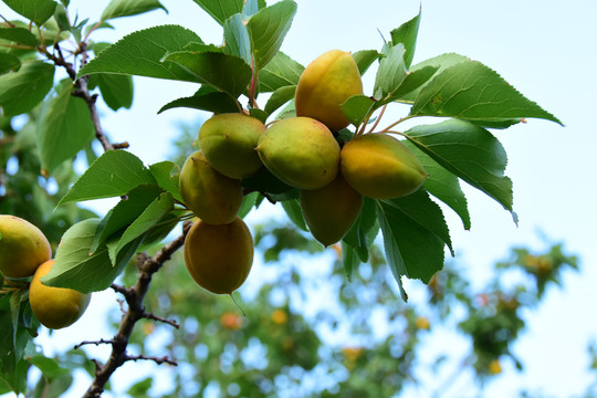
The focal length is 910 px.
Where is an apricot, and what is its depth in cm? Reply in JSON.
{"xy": [380, 166], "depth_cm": 46.7}
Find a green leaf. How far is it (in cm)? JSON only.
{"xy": [474, 96], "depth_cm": 49.2}
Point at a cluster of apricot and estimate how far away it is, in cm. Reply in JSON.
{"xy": [293, 165], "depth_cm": 46.2}
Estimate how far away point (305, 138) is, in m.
0.467
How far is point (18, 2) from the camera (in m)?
0.674
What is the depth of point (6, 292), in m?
0.573
